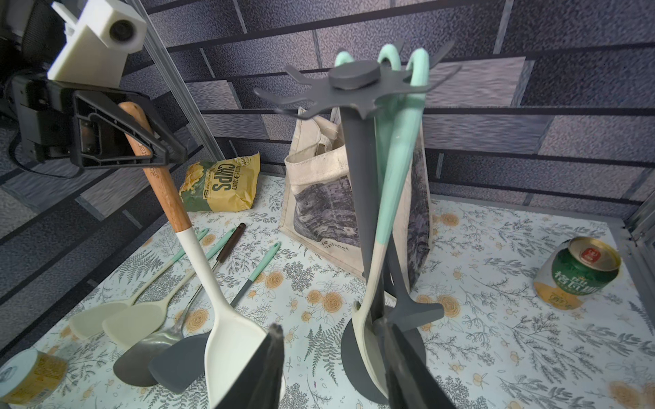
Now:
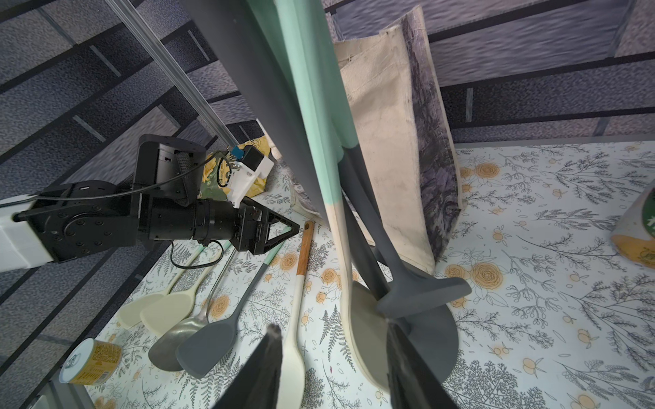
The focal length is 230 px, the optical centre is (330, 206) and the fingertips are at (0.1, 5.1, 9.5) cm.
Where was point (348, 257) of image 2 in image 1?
[375, 282]
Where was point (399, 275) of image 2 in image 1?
[404, 299]
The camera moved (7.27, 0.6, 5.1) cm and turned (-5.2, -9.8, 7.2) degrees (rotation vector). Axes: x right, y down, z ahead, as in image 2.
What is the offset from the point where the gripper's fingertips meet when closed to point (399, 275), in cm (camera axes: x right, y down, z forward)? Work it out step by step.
In image 1: (404, 299)
Lens distortion: small
Corrected for the turn = (404, 299) rotated by (5.2, 9.8, -7.2) degrees = (458, 269)
Parallax in x = 458 - 399 = 59 px
Pixels from centre = 458 - 330 = 128 px
Depth = (focal length · move right - pixels from centre · move ahead) / parallax = (230 · 7.27 - 128 · 5.1) / 59 = (1672.1 - 652.8) / 59 = 1019.3 / 59 = 17.3 cm
Right of the camera ≈ 5.2 cm
Down from the camera ≈ 4.8 cm
From the fingertips = (right, down, depth) - fingertips = (5.2, 4.8, 17.3) - (0.1, 5.1, 9.5) = (5.1, -0.3, 7.8) cm
Between the fingers? no
